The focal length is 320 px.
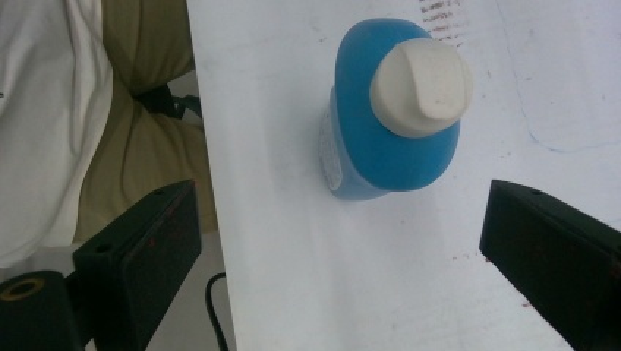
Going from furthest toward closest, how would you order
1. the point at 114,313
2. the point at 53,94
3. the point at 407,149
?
the point at 53,94
the point at 407,149
the point at 114,313

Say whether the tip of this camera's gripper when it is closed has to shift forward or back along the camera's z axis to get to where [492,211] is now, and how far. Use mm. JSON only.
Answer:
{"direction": "back", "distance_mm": 21}

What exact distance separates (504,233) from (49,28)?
43.3cm

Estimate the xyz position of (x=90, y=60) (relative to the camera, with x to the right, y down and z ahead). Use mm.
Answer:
(-253, -132, 363)

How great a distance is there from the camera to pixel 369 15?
30.8cm

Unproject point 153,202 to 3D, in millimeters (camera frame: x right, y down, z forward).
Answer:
(-40, 7, 80)

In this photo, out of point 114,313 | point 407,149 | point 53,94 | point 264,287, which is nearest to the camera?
point 114,313

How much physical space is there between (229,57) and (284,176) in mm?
126

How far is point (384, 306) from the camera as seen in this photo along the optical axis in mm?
284

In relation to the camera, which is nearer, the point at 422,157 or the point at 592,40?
the point at 422,157

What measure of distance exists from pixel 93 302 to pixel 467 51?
345mm

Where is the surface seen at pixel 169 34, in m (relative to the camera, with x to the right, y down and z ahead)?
(-0.191, -0.191, 0.429)

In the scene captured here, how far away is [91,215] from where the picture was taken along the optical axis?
37.0 cm

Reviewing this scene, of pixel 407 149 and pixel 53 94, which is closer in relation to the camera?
pixel 407 149

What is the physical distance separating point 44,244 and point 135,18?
30.4 cm

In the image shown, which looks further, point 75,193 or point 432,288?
point 75,193

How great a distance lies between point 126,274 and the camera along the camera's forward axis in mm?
61

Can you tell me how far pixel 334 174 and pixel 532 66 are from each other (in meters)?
0.242

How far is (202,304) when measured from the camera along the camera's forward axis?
90.1cm

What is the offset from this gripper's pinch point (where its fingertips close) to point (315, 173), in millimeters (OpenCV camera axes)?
(-4, -8, 181)

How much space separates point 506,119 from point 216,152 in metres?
0.276

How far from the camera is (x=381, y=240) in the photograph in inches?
11.37

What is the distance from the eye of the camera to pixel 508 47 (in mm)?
308

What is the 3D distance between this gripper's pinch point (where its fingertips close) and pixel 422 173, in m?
0.042

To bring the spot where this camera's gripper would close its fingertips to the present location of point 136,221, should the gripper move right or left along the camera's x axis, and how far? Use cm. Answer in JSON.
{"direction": "left", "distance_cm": 4.8}

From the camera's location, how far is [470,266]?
0.945 feet

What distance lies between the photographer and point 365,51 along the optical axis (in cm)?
13.0
